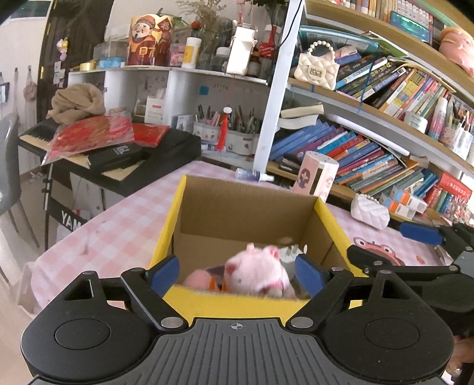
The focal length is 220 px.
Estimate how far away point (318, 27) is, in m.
0.457
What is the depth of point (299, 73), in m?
0.532
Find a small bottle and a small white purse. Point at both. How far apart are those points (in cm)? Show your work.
Small bottle: pixel (242, 174), depth ≈ 64.6 cm
Small white purse: pixel (315, 70), depth ≈ 50.9 cm
Gap in the image plane ≈ 35.0 cm
Depth gap = 64.6 - 50.9 = 13.7 cm
Straight-line distance = √(gap in the image plane² + depth gap²) = √(35.0² + 13.7²) = 37.6 cm
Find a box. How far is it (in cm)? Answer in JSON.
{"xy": [213, 218], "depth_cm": 38.0}
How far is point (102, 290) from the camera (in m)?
0.070
